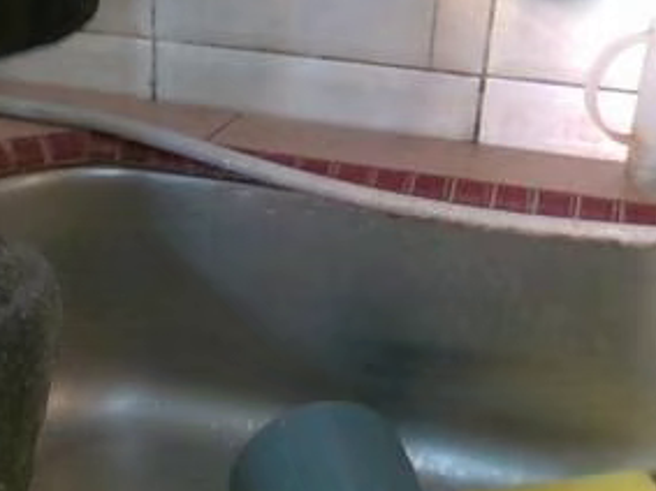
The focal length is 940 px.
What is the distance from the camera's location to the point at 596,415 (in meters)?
0.45

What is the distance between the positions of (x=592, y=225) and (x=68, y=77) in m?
0.32

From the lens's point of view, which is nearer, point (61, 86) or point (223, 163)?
point (223, 163)

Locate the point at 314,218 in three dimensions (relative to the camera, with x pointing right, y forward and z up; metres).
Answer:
(-0.007, 0.449, 0.013)

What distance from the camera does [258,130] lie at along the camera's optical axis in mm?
501

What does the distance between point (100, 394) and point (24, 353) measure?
1.375 ft

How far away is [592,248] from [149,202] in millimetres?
212

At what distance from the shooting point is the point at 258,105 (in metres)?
0.53

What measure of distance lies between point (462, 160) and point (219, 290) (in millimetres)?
140

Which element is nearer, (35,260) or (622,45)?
(35,260)

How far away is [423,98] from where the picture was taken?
1.656 feet

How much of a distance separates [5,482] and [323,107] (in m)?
0.45

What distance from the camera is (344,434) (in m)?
0.40

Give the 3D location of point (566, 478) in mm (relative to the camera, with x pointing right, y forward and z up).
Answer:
(115, 456, -112)

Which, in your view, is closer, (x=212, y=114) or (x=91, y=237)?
(x=91, y=237)

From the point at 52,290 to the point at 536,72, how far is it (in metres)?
0.42

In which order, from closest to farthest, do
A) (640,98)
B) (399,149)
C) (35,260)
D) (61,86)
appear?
1. (35,260)
2. (640,98)
3. (399,149)
4. (61,86)

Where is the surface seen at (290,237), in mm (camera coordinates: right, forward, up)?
(-18, 455, 4)

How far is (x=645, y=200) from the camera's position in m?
0.44

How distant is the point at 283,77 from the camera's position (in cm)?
51.8

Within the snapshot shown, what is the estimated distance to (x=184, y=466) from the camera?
470 mm

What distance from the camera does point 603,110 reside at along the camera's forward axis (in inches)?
18.96

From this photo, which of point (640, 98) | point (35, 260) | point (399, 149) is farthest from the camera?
point (399, 149)
